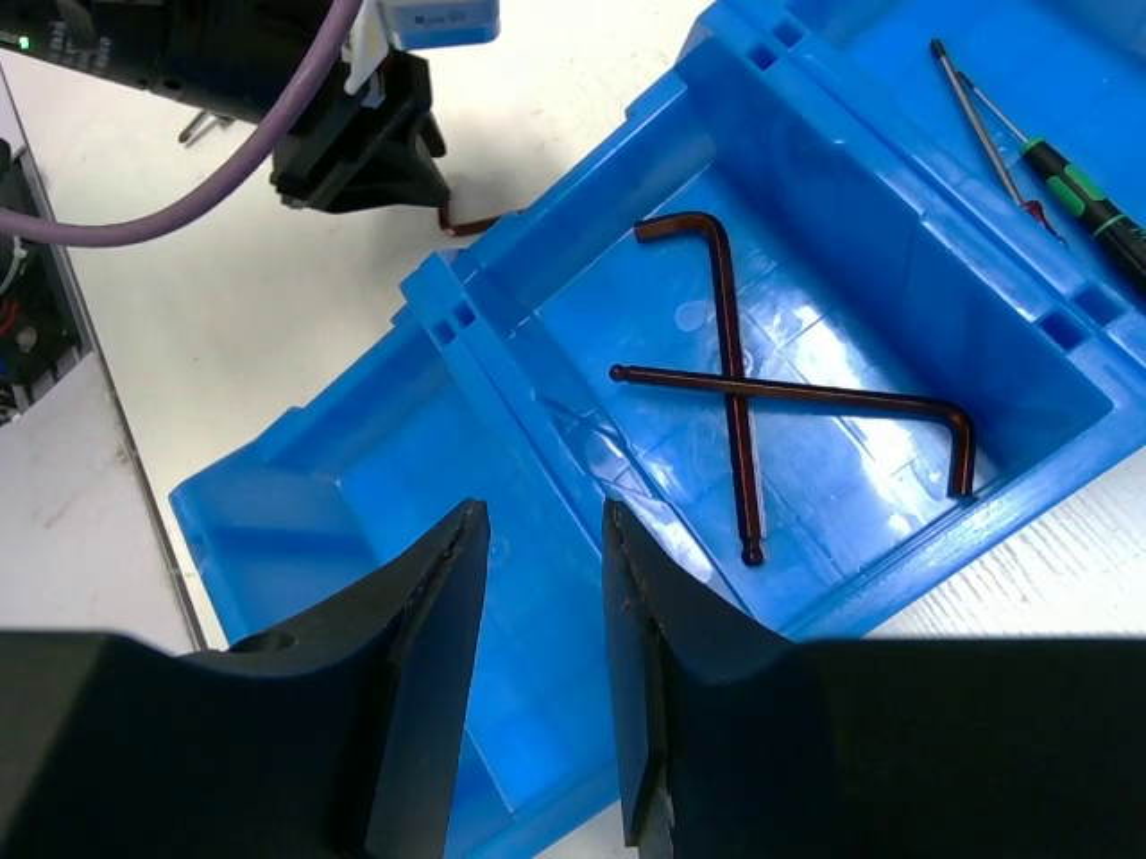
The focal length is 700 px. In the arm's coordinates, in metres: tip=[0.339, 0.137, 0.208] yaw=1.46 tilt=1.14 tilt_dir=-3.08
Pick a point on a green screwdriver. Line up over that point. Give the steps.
Green screwdriver: pixel (1087, 213)
Going straight down, the gripper lands at: (704, 564)
Gap right in the image ≈ 0.164 m
Gap up in the image ≈ 0.138 m
Image right, in the arm's axes = (cos(yaw), sin(yaw)) = (cos(1.46), sin(1.46)) = (0.111, 0.994)
Image up, in the arm's axes = (-sin(yaw), cos(yaw)) = (-0.994, 0.111)
Move = gap right × image right + gap up × image up = 0.164 × (0.111, 0.994) + 0.138 × (-0.994, 0.111) = (-0.119, 0.178) m
Goal = tip + move = (0.339, 0.137) + (-0.119, 0.178) = (0.220, 0.315) m
Length of the move = √((-0.119)² + 0.178²) = 0.214 m
Lined up before the move (within 0.02 m)? 0.214 ≥ 0.02, so no
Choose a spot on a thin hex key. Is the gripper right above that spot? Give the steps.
Thin hex key: pixel (944, 412)
Going straight down, the gripper lands at: (704, 564)
Gap right in the image ≈ 0.104 m
Gap up in the image ≈ 0.061 m
Image right, in the arm's axes = (cos(yaw), sin(yaw)) = (cos(1.46), sin(1.46)) = (0.111, 0.994)
Image up, in the arm's axes = (-sin(yaw), cos(yaw)) = (-0.994, 0.111)
Move = gap right × image right + gap up × image up = 0.104 × (0.111, 0.994) + 0.061 × (-0.994, 0.111) = (-0.049, 0.110) m
Goal = tip + move = (0.339, 0.137) + (-0.049, 0.110) = (0.290, 0.247) m
Length of the move = √((-0.049)² + 0.110²) = 0.120 m
Lined up (within 0.02 m)? 0.120 ≥ 0.02, so no
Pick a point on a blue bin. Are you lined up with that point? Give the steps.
Blue bin: pixel (892, 276)
Going straight down, the gripper lands at: (704, 564)
Gap right in the image ≈ 0.084 m
Gap up in the image ≈ 0.102 m
Image right, in the arm's axes = (cos(yaw), sin(yaw)) = (cos(1.46), sin(1.46)) = (0.111, 0.994)
Image up, in the arm's axes = (-sin(yaw), cos(yaw)) = (-0.994, 0.111)
Move = gap right × image right + gap up × image up = 0.084 × (0.111, 0.994) + 0.102 × (-0.994, 0.111) = (-0.092, 0.095) m
Goal = tip + move = (0.339, 0.137) + (-0.092, 0.095) = (0.247, 0.232) m
Length of the move = √((-0.092)² + 0.095²) = 0.132 m
Lined up (within 0.02 m)? 0.132 ≥ 0.02, so no
